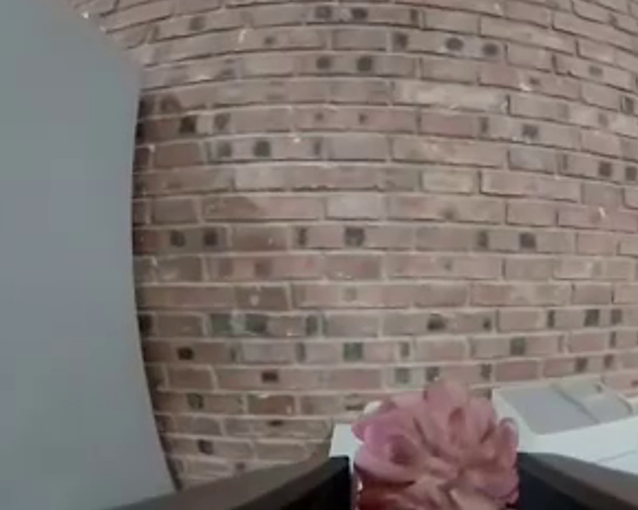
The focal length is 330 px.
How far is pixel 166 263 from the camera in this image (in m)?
0.73

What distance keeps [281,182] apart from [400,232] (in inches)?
10.02

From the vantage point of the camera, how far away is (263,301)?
693 millimetres

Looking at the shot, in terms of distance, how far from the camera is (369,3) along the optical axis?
2.120 ft

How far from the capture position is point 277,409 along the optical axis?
699mm

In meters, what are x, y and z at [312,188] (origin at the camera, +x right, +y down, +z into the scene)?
(-0.015, -0.129, 0.671)

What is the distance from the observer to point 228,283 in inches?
27.74

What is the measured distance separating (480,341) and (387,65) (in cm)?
61.2

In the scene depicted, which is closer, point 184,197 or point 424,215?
point 424,215

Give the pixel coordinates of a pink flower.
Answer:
[436,466]

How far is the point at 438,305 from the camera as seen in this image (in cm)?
63.7

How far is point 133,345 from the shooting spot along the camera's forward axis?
2.122ft

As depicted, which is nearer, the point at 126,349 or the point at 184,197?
the point at 126,349

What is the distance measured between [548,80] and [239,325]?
853 mm

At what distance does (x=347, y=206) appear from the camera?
661 millimetres

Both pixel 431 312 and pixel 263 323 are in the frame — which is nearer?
pixel 431 312

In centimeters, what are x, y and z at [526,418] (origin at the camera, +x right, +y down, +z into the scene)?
(34.3, 28.4, 45.1)

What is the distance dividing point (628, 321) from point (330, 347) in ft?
2.36
